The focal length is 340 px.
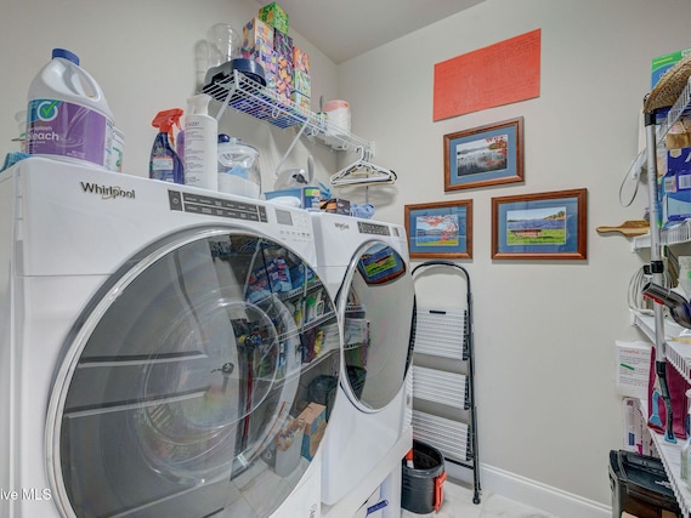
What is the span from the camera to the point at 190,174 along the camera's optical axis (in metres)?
0.87

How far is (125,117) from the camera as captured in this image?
4.13 feet

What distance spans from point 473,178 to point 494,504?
1.68 m

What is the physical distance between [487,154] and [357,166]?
2.40ft

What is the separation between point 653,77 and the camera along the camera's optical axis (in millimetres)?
1308

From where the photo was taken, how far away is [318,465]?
967 millimetres

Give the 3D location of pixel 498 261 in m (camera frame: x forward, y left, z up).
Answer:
(1.86, -0.81, -0.01)

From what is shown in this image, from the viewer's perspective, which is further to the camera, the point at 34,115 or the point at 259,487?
the point at 259,487

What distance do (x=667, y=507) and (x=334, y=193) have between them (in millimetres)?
2101

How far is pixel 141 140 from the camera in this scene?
1.31 metres

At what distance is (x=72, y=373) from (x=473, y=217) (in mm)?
1859

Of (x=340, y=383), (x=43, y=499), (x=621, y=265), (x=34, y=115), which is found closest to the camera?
(x=43, y=499)

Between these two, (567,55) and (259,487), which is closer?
(259,487)

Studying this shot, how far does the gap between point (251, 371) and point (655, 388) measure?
150 centimetres

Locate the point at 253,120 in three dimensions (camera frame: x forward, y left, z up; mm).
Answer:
(1778, 489, 730)

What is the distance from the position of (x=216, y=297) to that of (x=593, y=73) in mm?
1932

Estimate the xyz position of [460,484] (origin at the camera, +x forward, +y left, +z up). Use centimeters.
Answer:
(188, -62, -123)

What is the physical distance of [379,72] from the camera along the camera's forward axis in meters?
2.25

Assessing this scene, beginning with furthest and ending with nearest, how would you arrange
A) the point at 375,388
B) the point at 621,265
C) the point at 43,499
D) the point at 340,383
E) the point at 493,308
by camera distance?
the point at 493,308, the point at 621,265, the point at 375,388, the point at 340,383, the point at 43,499

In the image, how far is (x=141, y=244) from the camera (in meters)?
0.59

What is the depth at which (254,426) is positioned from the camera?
820mm

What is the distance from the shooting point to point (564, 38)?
67.1 inches

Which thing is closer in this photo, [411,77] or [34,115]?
[34,115]
